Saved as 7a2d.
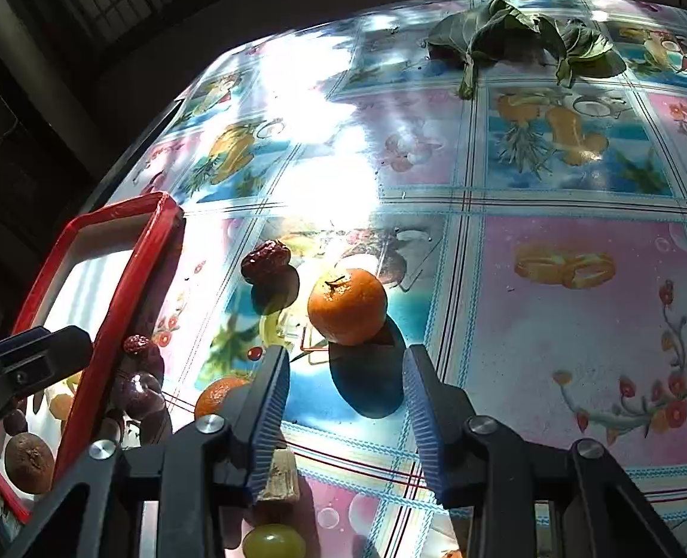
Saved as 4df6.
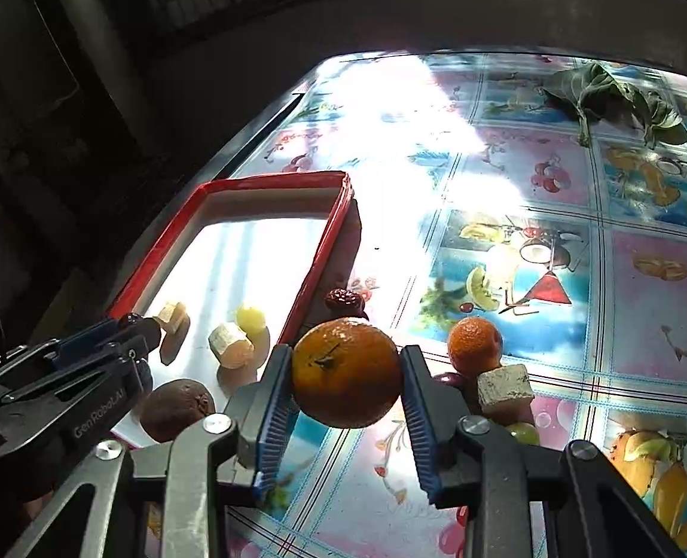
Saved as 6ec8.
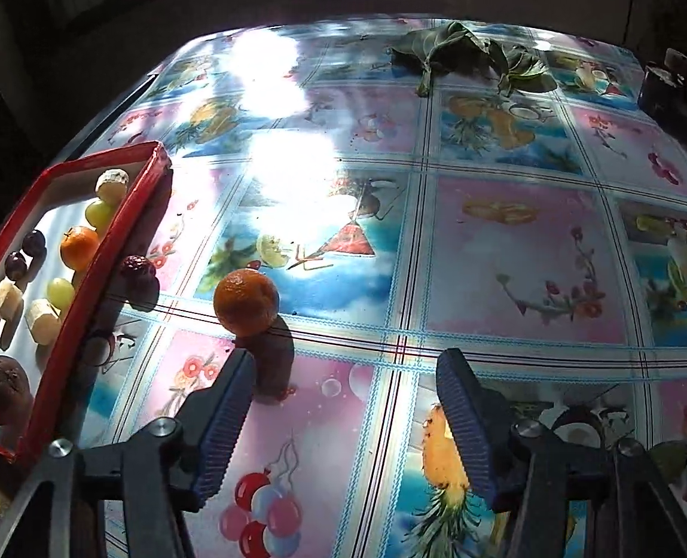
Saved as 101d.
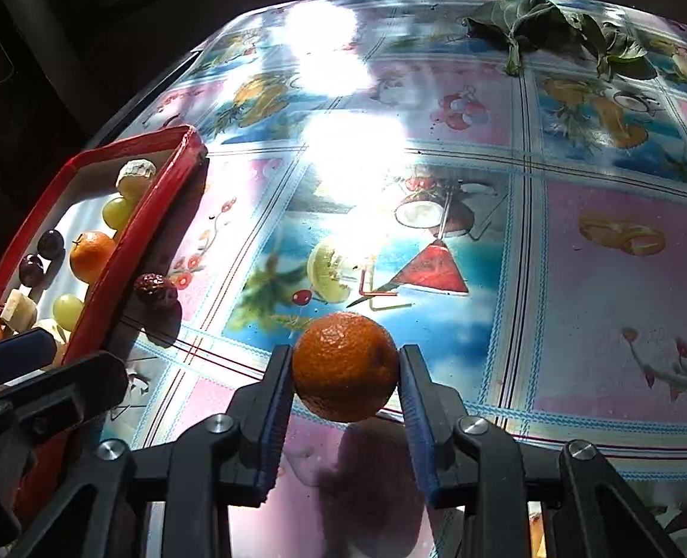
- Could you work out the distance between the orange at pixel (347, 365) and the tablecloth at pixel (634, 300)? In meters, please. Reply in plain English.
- 0.135 meters
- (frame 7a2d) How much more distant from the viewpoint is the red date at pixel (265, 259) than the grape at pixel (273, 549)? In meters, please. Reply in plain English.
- Close to 0.093 meters.
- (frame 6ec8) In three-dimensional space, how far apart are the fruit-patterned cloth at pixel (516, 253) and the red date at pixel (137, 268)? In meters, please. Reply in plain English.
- Around 0.246 meters, point to point.
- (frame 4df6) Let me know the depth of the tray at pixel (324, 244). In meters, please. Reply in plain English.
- The depth is 0.288 meters.
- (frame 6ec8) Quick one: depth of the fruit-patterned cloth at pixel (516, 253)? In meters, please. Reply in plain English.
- 0.210 meters from the camera.
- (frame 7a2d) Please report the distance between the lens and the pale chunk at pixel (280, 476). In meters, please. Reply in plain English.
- It's about 0.129 meters away.
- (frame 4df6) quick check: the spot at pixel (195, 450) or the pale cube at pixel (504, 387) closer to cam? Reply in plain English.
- Pretty sure it's the spot at pixel (195, 450).
